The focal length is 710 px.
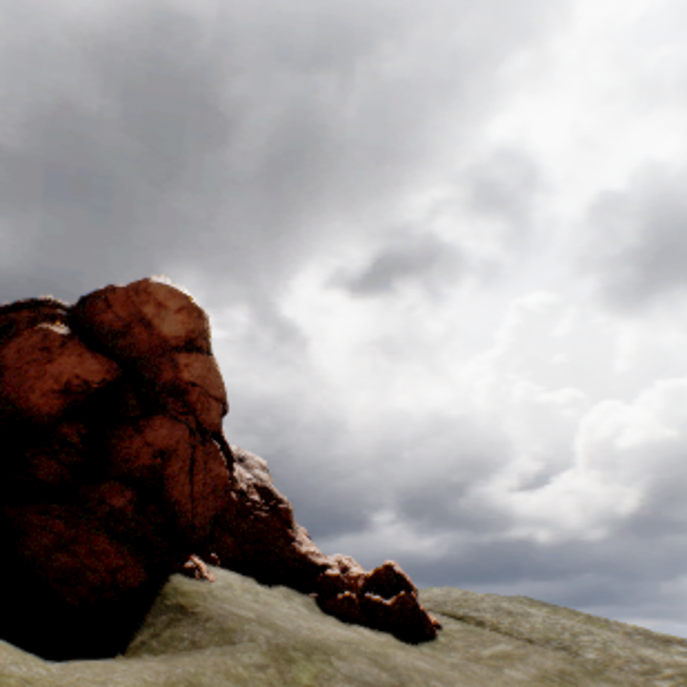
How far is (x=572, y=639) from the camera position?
39666 millimetres

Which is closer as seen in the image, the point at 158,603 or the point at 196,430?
the point at 158,603

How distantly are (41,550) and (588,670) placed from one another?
43.8 ft

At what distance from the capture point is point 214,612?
13.6 metres

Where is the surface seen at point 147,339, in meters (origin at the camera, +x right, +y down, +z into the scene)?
(-5.53, -0.01, 19.52)

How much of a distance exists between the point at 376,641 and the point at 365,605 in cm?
210

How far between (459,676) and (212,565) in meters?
6.76

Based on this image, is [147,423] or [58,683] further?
[147,423]

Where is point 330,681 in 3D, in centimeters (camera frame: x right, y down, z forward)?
(-26, 597, 1184)

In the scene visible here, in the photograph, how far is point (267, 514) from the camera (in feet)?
68.7

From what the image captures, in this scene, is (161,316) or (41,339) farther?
(161,316)

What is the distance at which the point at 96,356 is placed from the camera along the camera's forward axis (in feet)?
59.1

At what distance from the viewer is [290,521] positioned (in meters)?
21.0

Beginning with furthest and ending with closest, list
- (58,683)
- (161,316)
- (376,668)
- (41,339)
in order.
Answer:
(161,316)
(41,339)
(376,668)
(58,683)

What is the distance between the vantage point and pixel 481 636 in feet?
60.9

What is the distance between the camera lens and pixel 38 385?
680 inches

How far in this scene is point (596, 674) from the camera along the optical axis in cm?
1721

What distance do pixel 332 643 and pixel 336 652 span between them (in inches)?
24.6

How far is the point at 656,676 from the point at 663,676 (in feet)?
1.02

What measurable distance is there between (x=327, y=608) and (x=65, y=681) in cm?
1024

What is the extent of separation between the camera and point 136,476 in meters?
17.4

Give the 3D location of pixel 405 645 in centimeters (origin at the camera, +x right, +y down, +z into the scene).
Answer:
(142, 721, 1622)

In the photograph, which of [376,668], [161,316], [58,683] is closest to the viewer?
[58,683]
